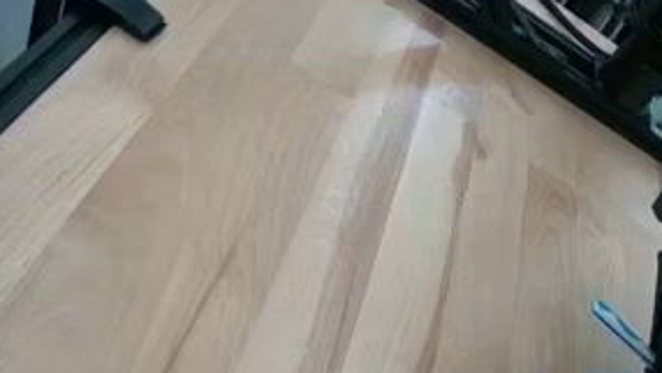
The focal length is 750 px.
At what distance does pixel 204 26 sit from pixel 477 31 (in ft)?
0.846

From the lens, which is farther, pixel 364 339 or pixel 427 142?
pixel 427 142

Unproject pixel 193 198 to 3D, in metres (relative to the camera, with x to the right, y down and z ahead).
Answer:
(-0.066, 0.007, 0.383)

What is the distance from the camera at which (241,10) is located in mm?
510

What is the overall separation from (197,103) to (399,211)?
0.128 m

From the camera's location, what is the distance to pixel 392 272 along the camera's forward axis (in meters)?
0.410

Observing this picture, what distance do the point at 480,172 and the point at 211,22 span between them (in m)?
0.198

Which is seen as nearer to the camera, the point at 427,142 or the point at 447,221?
the point at 447,221

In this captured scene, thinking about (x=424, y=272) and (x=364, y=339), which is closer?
(x=364, y=339)

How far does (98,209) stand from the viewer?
1.162 feet

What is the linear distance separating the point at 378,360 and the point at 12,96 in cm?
21.1

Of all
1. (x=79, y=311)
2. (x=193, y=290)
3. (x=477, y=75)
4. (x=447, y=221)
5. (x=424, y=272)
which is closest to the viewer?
(x=79, y=311)

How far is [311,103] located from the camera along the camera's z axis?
1.571 feet

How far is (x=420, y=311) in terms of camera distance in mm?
399

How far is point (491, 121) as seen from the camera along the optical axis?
567mm

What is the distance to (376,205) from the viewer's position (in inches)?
17.41

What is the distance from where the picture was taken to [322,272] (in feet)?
1.272

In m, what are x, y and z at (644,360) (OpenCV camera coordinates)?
(0.187, 0.103, 0.416)

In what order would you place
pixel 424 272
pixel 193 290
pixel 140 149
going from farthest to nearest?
pixel 424 272, pixel 140 149, pixel 193 290

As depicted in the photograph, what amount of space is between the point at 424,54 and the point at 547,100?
126 mm

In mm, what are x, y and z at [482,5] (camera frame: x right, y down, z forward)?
(129, -151, 635)

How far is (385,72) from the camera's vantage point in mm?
541

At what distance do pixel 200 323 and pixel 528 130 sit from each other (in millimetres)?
344
